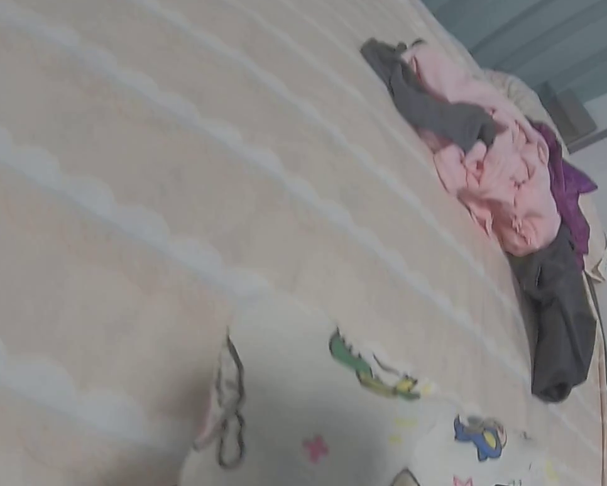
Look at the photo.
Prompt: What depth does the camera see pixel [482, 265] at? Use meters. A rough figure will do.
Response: I'd estimate 0.33 m.

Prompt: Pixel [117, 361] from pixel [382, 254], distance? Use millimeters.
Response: Around 177 mm, point to point.

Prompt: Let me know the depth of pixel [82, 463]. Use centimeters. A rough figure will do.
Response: Estimated at 9 cm.

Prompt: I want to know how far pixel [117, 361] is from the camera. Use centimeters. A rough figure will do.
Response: Roughly 11 cm from the viewpoint.

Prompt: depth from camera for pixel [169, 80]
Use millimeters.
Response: Around 191 mm.

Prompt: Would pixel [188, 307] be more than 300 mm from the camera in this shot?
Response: No.

